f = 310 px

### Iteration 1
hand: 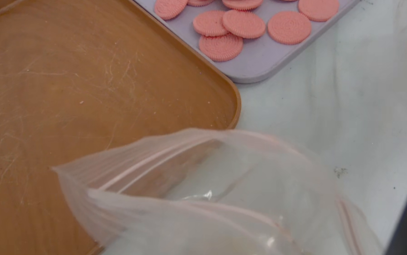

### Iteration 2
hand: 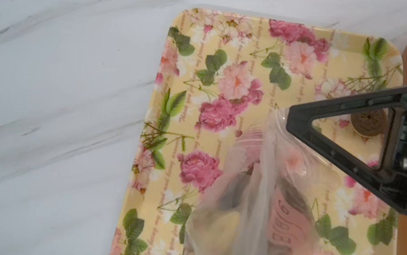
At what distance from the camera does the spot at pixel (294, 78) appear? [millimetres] 272 millimetres.
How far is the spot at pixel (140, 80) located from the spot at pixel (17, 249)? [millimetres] 164 millimetres.
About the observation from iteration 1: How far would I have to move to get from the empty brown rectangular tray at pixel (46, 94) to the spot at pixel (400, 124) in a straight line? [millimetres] 305 millimetres.
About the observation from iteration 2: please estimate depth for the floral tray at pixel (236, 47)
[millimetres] 289 millimetres.
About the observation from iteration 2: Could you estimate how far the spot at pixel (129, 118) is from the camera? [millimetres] 289 millimetres.
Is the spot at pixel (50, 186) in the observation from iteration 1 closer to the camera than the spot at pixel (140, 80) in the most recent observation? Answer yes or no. Yes.
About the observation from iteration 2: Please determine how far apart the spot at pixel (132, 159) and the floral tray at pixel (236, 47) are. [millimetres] 134 millimetres.
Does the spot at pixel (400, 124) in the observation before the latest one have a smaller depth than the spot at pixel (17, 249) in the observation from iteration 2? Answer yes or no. Yes.
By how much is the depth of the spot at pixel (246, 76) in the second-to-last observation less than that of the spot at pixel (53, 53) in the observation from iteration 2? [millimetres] 58 millimetres.
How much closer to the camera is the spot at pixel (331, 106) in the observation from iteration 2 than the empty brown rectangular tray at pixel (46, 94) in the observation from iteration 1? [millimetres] 126 millimetres.
